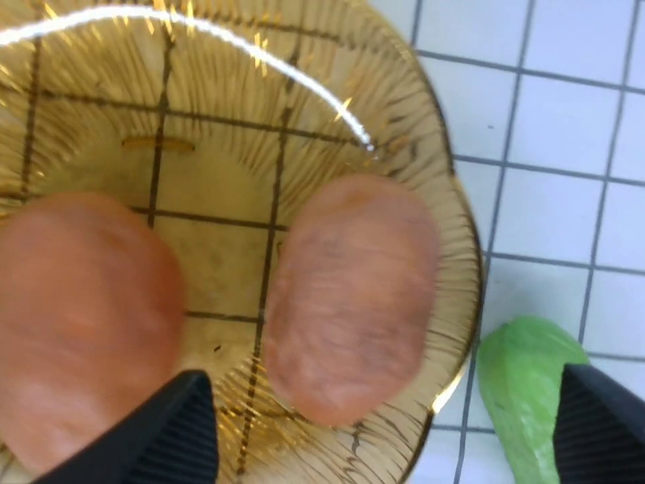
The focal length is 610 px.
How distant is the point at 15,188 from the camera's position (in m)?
0.25

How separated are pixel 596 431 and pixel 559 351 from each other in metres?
0.15

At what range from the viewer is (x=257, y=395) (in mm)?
264

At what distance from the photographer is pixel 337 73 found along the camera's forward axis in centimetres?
23.4

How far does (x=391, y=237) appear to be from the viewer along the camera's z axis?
193mm

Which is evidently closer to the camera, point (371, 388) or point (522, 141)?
point (371, 388)

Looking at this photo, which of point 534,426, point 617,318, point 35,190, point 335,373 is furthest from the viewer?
point 617,318

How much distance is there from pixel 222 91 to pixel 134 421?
180 mm

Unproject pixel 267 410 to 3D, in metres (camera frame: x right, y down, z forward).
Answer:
(-0.024, 0.073, 0.265)

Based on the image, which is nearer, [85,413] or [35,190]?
[85,413]

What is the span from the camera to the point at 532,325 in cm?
24.5

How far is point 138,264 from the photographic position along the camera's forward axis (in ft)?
0.69

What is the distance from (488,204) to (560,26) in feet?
0.28

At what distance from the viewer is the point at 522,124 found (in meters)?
0.27

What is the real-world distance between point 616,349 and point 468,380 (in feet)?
0.23

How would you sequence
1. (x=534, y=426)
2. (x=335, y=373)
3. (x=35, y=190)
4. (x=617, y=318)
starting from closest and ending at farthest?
(x=335, y=373), (x=534, y=426), (x=35, y=190), (x=617, y=318)

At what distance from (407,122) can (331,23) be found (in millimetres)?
45

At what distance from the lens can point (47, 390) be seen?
0.19m

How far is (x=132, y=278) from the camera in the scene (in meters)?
0.21

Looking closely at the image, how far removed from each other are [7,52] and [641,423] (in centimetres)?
23.7

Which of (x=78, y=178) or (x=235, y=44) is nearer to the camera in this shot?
(x=235, y=44)

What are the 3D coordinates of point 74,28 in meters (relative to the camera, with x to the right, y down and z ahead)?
(-0.088, -0.076, 0.227)

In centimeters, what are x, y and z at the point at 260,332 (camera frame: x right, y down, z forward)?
(-2.6, 3.9, 26.3)
